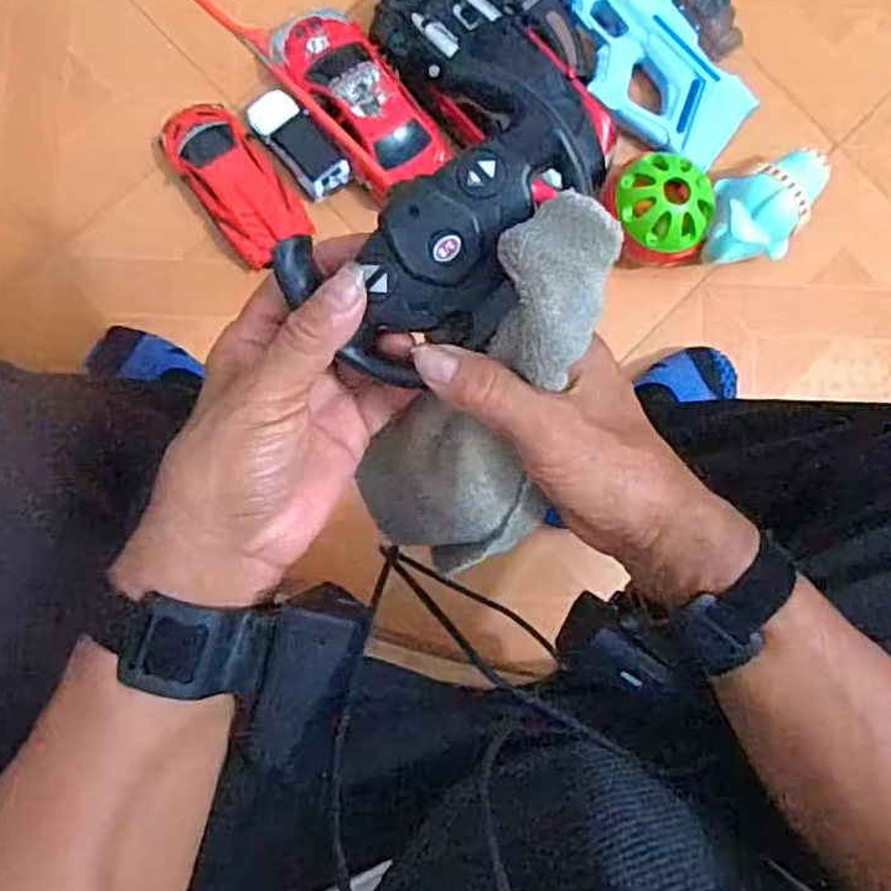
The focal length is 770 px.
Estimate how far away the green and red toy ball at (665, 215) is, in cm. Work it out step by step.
Edges: (658, 151), (658, 266)
Real span ≈ 12.2 cm
Span in pixels = 266 - 151 = 115 px
Depth = focal length × real span / span in pixels = 770 × 12.2 / 115 = 81.7 cm
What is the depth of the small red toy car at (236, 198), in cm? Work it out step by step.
Edges: (168, 118), (272, 259)
Real span ≈ 18.1 cm
Span in pixels = √((272 - 168)² + (259 - 118)²) = 175 px
Depth = focal length × real span / span in pixels = 770 × 18.1 / 175 = 79.6 cm
